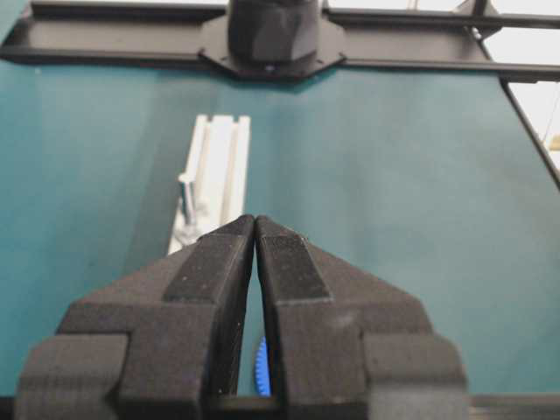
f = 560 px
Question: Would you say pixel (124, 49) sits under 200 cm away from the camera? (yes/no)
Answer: Yes

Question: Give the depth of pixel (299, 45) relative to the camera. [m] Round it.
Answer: 0.76 m

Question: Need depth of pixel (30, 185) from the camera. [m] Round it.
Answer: 0.58 m

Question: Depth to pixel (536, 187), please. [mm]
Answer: 604 mm

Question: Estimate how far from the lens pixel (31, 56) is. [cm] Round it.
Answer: 78 cm

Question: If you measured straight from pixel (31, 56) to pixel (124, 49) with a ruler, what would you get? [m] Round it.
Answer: 0.13 m

